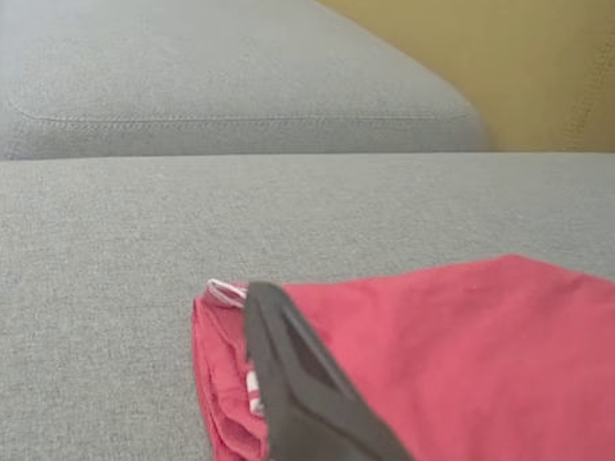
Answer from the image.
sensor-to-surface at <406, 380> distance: 25.9 cm
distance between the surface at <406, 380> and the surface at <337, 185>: 23.3 cm
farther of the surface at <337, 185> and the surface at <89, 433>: the surface at <337, 185>
